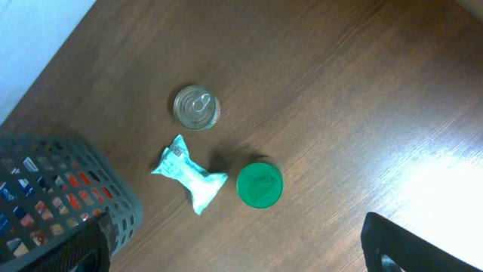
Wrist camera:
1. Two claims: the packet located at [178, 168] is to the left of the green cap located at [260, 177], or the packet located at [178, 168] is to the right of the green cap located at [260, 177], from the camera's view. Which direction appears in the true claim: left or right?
left
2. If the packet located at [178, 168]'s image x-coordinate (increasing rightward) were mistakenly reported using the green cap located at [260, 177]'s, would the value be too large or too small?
too large
